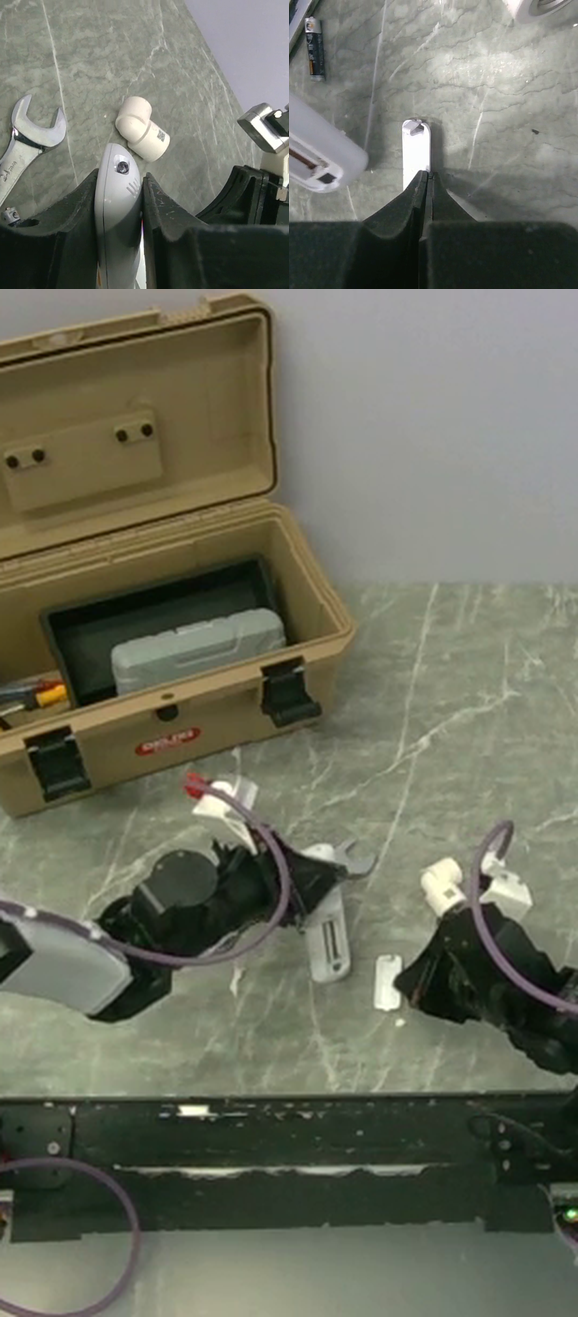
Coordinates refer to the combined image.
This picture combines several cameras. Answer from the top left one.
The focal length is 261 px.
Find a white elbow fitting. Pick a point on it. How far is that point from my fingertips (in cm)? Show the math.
Where the fingertips would meet: pixel (124, 176), depth ≈ 14.9 cm
White elbow fitting: pixel (142, 129), depth ≈ 26.4 cm
Forward = object depth − fingertip depth = 26.4 − 14.9 = 11.5 cm
Right of the fingertips ≈ 1.4 cm
Down from the fingertips ≈ -3.4 cm
Total distance = √(forward² + right² + down²) = √(11.5² + 1.4² + (-3.4)²) = 12.1 cm
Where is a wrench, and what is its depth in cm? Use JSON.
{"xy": [16, 160], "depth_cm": 19.2}
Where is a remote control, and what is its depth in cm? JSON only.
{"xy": [119, 211], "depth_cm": 10.5}
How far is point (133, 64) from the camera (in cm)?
34.8
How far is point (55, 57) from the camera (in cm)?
26.1
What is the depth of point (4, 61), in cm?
22.1
